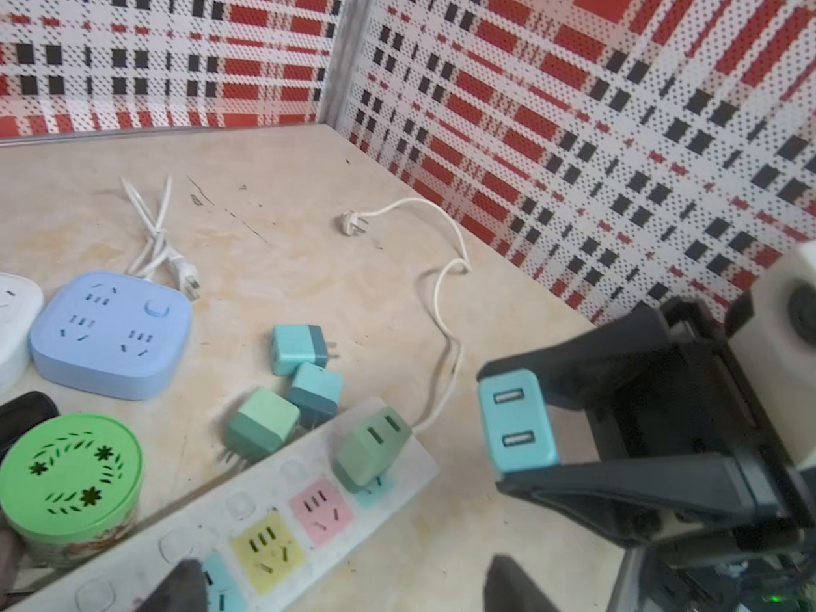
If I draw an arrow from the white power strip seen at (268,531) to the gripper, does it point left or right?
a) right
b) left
a) right
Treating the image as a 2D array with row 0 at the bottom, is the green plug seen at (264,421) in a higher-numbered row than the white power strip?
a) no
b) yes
b) yes
